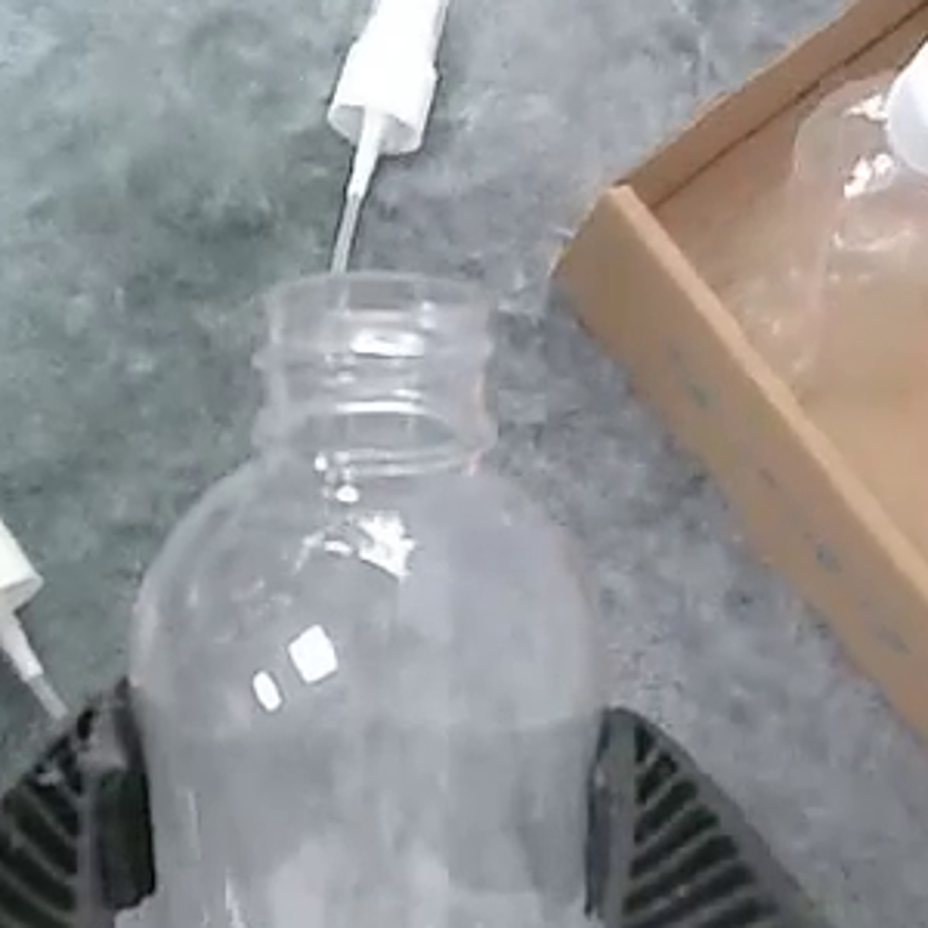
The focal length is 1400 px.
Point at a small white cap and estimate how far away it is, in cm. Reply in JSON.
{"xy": [388, 75], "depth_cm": 34.8}
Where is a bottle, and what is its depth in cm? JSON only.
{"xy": [360, 626], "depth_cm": 12.3}
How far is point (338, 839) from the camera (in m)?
0.12
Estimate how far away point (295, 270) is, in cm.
34.1
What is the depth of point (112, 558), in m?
0.32
